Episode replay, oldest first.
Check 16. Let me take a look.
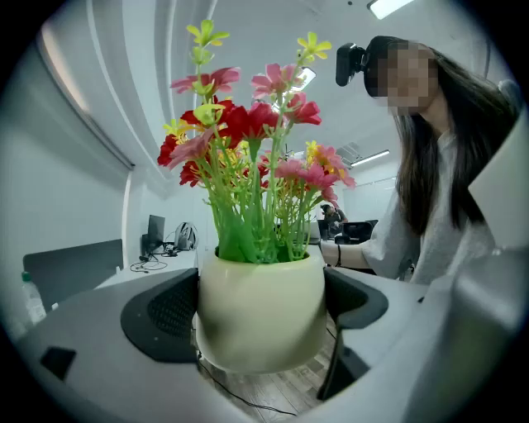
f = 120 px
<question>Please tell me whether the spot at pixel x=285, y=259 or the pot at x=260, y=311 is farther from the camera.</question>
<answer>spot at pixel x=285, y=259</answer>
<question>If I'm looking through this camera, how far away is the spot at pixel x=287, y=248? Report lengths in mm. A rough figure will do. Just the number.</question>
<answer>81</answer>
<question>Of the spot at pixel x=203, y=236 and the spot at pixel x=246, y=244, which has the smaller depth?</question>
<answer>spot at pixel x=246, y=244</answer>
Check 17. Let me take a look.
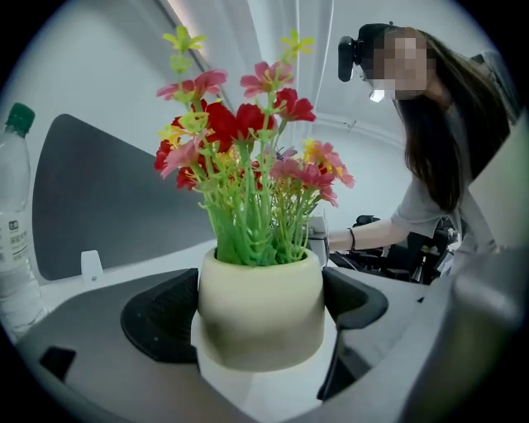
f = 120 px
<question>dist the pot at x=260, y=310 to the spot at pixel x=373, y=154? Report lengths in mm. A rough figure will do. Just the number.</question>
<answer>2954</answer>
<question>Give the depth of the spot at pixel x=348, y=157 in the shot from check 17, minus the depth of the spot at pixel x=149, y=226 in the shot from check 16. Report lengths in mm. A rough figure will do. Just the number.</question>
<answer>1046</answer>
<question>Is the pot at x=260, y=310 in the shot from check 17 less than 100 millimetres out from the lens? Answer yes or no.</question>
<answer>Yes</answer>
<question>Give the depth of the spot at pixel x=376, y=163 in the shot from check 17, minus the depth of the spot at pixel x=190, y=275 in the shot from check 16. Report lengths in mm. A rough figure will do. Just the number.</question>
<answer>1717</answer>
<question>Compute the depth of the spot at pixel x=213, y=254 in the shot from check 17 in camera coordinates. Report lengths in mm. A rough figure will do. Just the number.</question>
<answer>74</answer>
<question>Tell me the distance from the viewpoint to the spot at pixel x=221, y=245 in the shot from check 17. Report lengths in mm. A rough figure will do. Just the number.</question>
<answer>69</answer>
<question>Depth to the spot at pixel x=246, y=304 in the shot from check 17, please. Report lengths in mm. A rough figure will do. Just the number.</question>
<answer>53</answer>
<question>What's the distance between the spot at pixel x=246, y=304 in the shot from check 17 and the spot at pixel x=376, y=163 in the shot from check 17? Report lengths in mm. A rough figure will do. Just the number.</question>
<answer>2875</answer>
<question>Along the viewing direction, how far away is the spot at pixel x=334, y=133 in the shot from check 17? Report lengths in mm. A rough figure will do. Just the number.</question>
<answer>2058</answer>
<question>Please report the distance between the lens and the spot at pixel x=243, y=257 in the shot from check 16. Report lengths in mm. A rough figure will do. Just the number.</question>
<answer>66</answer>
